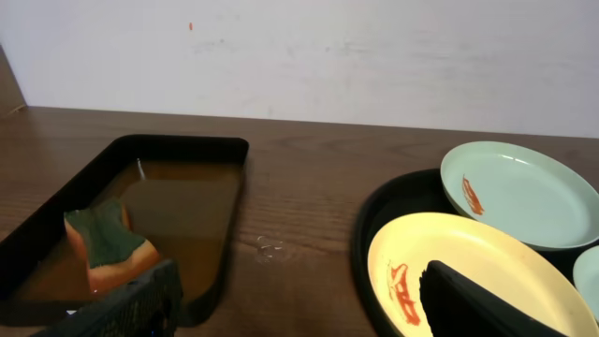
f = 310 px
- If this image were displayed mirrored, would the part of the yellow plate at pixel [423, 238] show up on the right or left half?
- left
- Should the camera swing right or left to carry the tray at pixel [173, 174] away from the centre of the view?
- right
